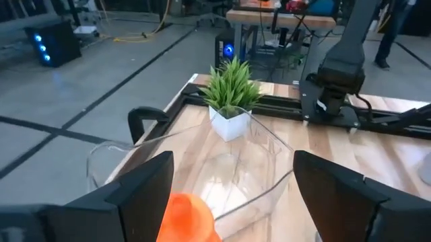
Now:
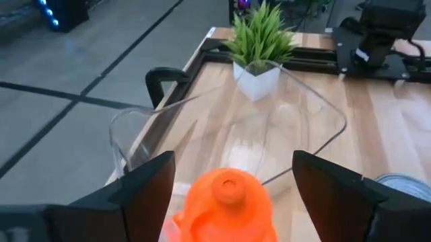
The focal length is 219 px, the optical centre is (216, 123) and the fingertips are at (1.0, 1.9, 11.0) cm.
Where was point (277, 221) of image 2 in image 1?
out of view
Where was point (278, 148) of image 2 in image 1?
[246, 184]
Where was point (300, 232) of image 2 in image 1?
out of view
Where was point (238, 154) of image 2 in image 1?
[209, 189]
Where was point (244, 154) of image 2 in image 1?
[214, 189]
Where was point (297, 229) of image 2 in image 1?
out of view
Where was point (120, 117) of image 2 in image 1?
[99, 149]
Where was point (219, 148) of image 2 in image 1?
[192, 182]
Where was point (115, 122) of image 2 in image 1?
[94, 153]
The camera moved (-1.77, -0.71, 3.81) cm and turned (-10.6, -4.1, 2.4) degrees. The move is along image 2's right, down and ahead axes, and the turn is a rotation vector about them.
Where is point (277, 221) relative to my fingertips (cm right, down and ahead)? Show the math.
In image 1: out of view, so can't triangulate
Estimated depth ≈ 27.8 cm
Right of the camera ≈ 7.8 cm
Down from the camera ≈ 12.6 cm
From the fingertips = (right, down, depth) − fingertips = (7.8, 12.6, 27.8) − (1.0, 1.9, 11.0) = (6.8, 10.7, 16.8) cm
Would closing now pinch that exact spot? no
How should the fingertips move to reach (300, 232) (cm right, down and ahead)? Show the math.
In image 1: out of view, so can't triangulate
Estimated depth ≈ 26.7 cm
Right of the camera ≈ 10.3 cm
Down from the camera ≈ 13.5 cm
From the fingertips = (right, down, depth) − fingertips = (10.3, 13.5, 26.7) − (1.0, 1.9, 11.0) = (9.3, 11.6, 15.7) cm
Would closing now pinch that exact spot? no
